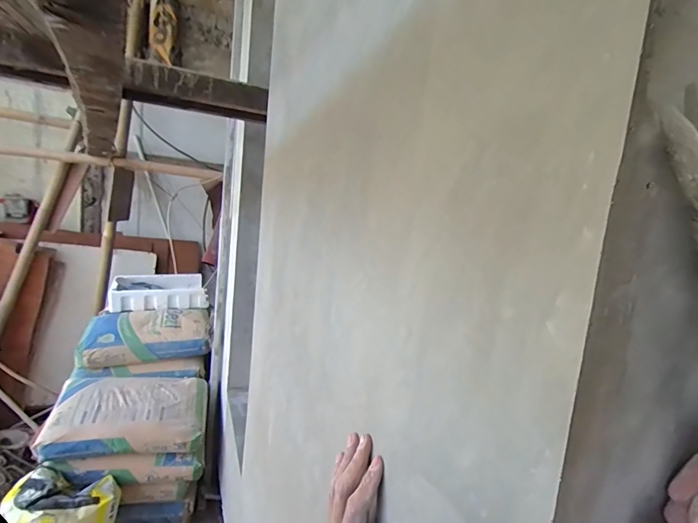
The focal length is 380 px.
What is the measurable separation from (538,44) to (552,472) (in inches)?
9.07

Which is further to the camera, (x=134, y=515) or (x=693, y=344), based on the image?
(x=134, y=515)

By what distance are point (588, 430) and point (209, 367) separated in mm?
1869

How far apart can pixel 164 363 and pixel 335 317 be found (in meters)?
1.596

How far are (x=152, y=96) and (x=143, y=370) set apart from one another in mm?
1240

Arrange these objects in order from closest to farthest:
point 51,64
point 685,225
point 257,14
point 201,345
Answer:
point 685,225 → point 51,64 → point 257,14 → point 201,345

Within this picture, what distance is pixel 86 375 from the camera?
5.434 feet

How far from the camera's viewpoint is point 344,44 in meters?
0.515

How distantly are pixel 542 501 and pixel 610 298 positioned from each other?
11.2 cm

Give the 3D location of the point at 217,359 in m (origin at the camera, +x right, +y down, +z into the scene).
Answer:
(-0.621, 0.463, 1.823)

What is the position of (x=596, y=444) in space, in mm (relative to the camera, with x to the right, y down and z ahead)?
(127, 94, 198)

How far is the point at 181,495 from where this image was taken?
1.549 meters

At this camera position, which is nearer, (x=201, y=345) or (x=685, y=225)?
(x=685, y=225)

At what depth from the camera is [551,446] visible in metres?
0.198

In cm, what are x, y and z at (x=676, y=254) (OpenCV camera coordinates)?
(16.8, -0.4, 19.8)

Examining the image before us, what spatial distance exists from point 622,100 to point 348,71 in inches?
15.49

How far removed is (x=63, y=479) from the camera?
4.415ft

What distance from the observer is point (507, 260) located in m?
0.232

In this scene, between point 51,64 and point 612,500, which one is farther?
point 51,64

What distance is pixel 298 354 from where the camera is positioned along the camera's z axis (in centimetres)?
65.2

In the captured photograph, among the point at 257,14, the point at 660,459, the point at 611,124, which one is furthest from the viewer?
the point at 257,14

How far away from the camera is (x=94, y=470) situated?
1.407 m

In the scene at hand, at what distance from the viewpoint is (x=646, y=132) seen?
0.574 ft
